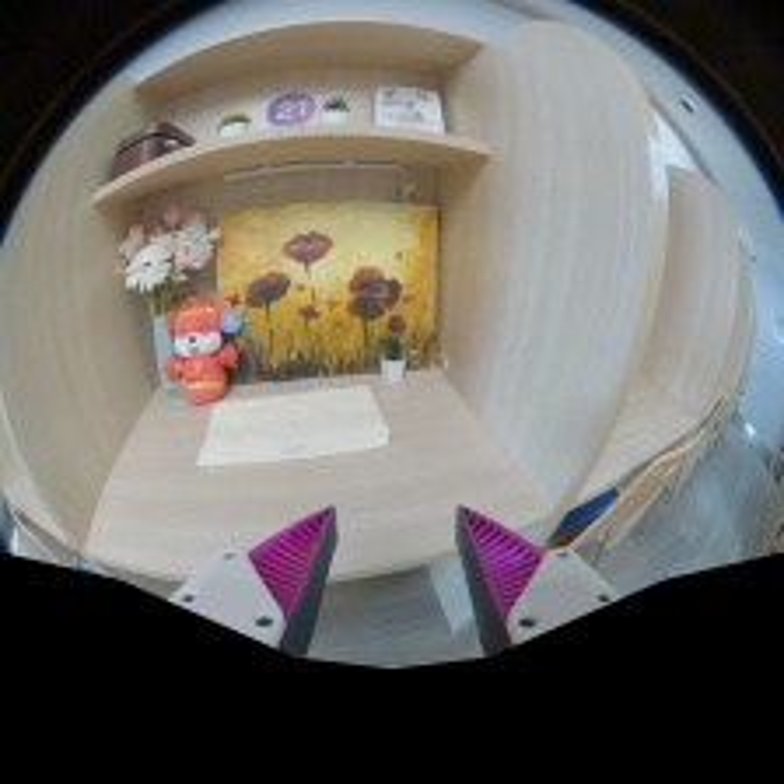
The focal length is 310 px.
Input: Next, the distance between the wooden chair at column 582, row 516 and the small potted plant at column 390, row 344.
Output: 82.9 cm
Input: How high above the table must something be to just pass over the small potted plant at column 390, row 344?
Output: 11.6 cm
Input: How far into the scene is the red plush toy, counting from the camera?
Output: 53.4 cm
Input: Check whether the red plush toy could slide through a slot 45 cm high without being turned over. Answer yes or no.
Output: yes
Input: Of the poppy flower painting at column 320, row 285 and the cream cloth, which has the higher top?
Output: the poppy flower painting
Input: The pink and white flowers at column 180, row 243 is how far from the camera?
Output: 42.8 cm
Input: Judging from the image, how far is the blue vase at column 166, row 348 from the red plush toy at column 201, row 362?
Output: 10.4 cm
